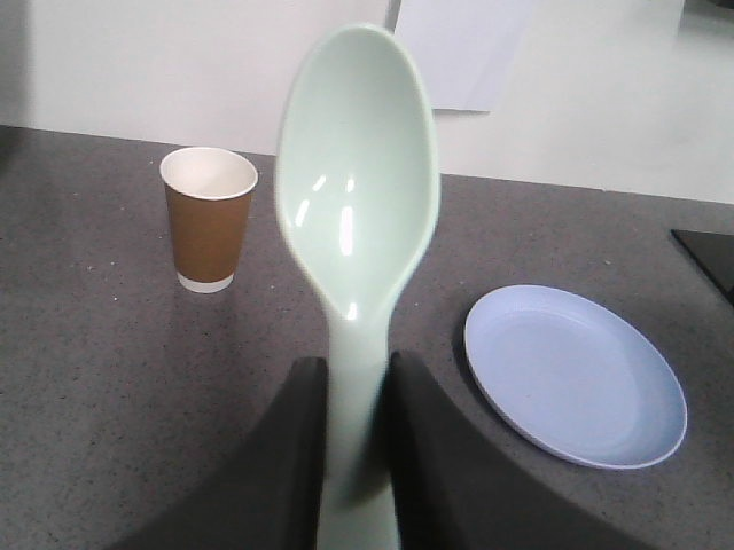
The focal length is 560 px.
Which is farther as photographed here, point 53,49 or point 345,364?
point 53,49

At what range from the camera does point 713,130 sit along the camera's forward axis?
89.2 centimetres

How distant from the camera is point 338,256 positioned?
0.13 meters

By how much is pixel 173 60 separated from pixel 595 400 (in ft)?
2.08

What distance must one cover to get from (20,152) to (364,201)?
28.70 inches

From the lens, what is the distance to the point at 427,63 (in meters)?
0.74

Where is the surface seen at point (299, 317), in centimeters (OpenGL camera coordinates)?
(-5.6, -7.0, -58.8)

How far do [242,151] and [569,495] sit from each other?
23.40 inches

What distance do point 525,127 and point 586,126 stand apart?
0.312 ft

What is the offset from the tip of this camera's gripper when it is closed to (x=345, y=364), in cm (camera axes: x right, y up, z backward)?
(-0.2, 0.7, 0.4)

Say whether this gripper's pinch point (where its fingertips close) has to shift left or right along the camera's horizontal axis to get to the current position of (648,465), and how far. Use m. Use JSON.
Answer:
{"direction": "right", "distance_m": 0.253}

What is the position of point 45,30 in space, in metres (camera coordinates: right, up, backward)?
(-0.372, 0.266, -0.689)

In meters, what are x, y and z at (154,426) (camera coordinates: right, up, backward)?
(-0.163, -0.144, -0.466)

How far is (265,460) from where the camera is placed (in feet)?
0.26

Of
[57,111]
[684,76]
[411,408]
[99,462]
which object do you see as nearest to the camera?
[411,408]

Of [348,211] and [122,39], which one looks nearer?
[348,211]

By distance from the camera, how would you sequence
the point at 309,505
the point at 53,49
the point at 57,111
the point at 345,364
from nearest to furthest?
the point at 309,505, the point at 345,364, the point at 53,49, the point at 57,111

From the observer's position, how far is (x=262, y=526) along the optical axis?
63 millimetres

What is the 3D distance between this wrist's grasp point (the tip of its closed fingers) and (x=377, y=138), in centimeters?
6.0

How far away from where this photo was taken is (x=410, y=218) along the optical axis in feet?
0.43

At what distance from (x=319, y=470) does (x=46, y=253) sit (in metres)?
0.58

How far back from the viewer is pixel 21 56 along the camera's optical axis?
0.70m

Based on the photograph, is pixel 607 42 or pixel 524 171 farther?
pixel 524 171

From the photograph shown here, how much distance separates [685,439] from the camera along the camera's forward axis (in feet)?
1.85

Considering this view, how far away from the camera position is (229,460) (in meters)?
0.08

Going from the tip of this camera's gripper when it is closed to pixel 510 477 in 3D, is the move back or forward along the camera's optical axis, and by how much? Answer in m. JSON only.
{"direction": "back", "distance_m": 0.045}

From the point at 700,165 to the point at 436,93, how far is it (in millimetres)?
488
